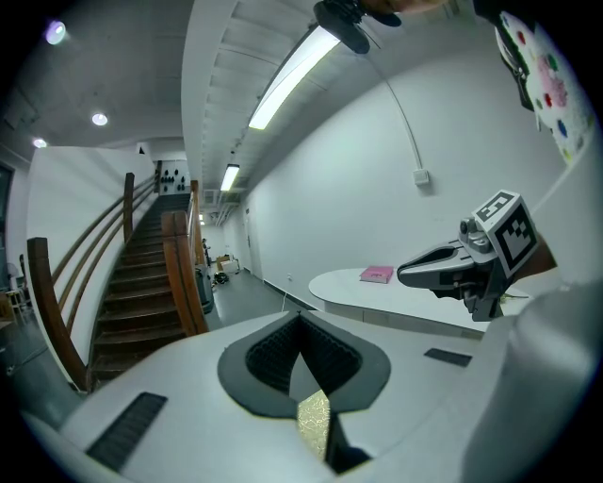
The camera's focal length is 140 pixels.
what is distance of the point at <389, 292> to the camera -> I'd estimate 0.571 m.
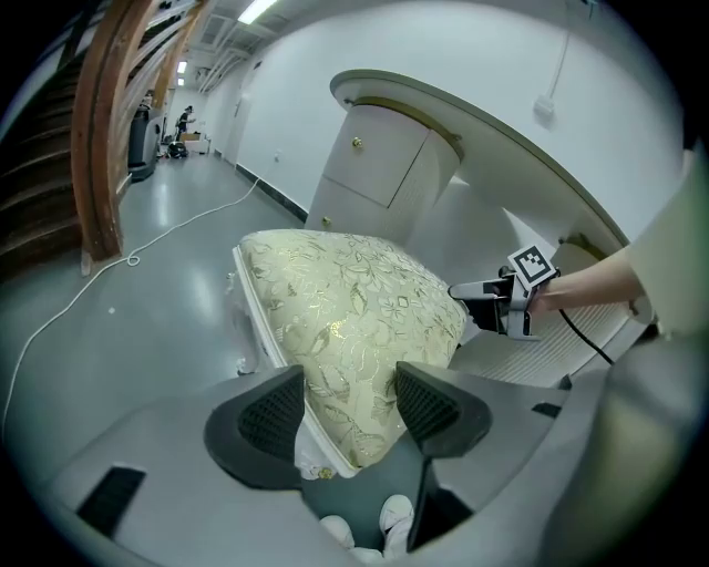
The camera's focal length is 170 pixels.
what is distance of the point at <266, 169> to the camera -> I'd estimate 1.566 m.
